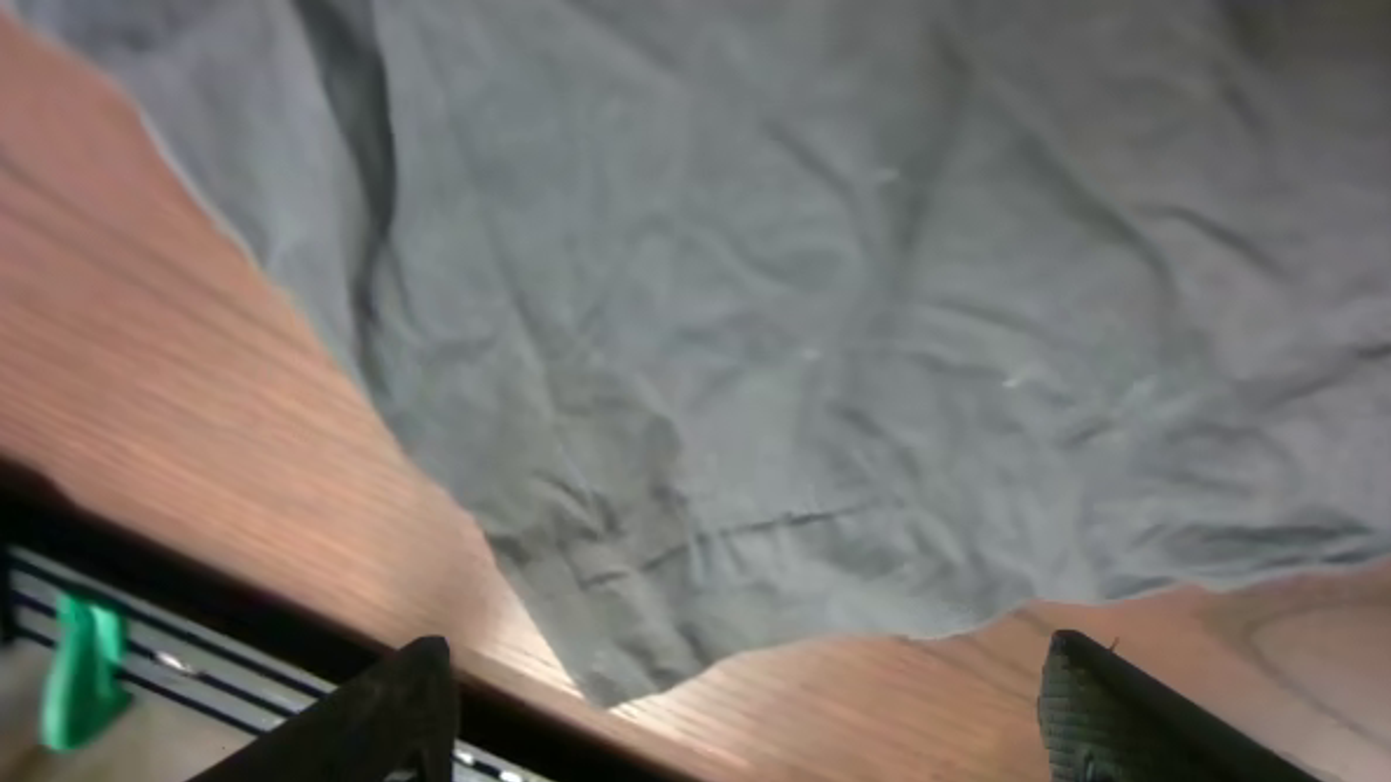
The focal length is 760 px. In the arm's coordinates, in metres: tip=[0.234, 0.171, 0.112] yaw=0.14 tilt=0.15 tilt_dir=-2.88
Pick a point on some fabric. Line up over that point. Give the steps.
Fabric: pixel (881, 314)
Where the gripper would land: (814, 352)
Gap right in the picture ~ 0.017 m
Gap up in the picture ~ 0.011 m
Picture right, in the arm's axes = (cos(yaw), sin(yaw)) = (cos(0.14), sin(0.14)) = (0.990, 0.140)
Picture up, in the arm's axes = (-sin(yaw), cos(yaw)) = (-0.140, 0.990)
Move = gap right * picture right + gap up * picture up = 0.017 * (0.990, 0.140) + 0.011 * (-0.140, 0.990) = (0.015, 0.013) m
Target = tip + move = (0.234, 0.171) + (0.015, 0.013) = (0.249, 0.184) m
Length of the move = sqrt(0.015**2 + 0.013**2) = 0.01985 m
Lined up before moving (within 0.02 m)? 0.01985 < 0.02, so yes
